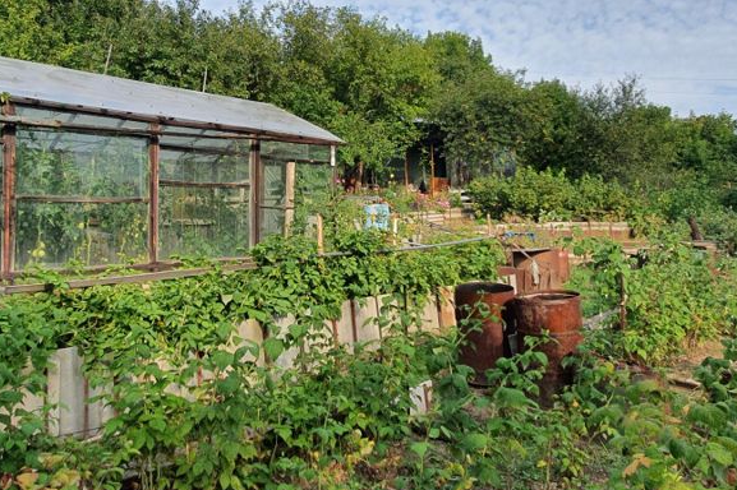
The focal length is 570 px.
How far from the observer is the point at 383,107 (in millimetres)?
23570

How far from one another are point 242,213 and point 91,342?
5.91 meters

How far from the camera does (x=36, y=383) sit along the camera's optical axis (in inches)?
91.9

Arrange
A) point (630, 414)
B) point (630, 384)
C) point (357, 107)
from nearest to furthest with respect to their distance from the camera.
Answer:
point (630, 414), point (630, 384), point (357, 107)

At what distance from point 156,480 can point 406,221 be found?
35.6 ft

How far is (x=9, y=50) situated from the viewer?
47.7ft

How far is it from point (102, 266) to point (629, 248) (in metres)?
11.2

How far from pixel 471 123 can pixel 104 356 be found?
22002mm

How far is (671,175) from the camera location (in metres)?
21.9

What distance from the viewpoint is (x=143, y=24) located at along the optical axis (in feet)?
60.4

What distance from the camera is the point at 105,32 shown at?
1810 centimetres

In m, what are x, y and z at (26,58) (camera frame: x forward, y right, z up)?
(14.96, -9.48, 5.18)

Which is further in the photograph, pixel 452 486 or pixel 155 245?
pixel 155 245

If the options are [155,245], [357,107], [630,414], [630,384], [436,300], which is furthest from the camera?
[357,107]

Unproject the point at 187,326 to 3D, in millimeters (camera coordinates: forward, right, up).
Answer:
(3842, -1210, -526)

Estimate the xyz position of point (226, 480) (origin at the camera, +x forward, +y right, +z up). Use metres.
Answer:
(2.66, -0.64, -1.03)

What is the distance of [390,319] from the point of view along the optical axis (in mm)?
5155

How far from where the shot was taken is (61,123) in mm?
7284

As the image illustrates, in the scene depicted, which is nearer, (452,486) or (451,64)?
(452,486)

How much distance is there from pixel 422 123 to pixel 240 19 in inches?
363

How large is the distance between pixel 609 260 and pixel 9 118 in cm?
701

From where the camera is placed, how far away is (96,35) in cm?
1818
